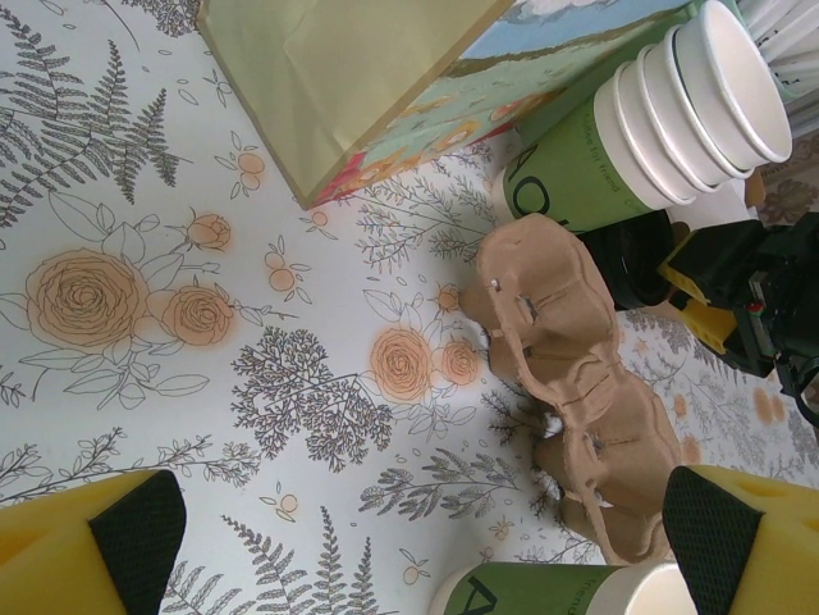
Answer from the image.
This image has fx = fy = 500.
<question>To push the brown pulp carrier tray located at x=541, y=301 off the nearer of the photo's left and right edges, which side of it do I poke, left or right?</question>
<answer>left</answer>
<question>Suppose the picture is shown in a mirror. Does the brown pulp carrier tray located at x=541, y=301 then appear on the left?</question>
<answer>yes</answer>
